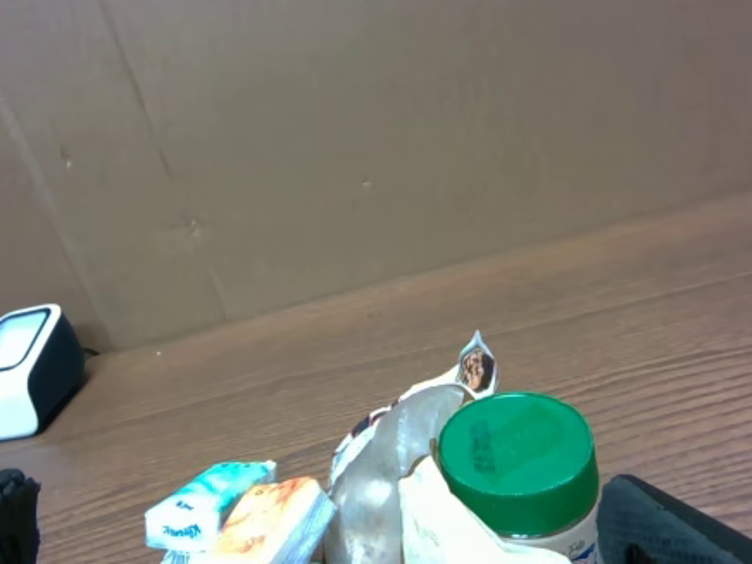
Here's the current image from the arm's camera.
Query: Tell me how much farther the gripper must advance to line up with the packet seen at (185, 516).
Result: 15.8 cm.
Query: right of the claw: the packet seen at (185, 516)? Return a boolean.
Result: False
Query: Where does the packet seen at (185, 516) lie vertically with respect to the gripper's line of approach, according to the wrist camera?
Result: 16.9 cm down.
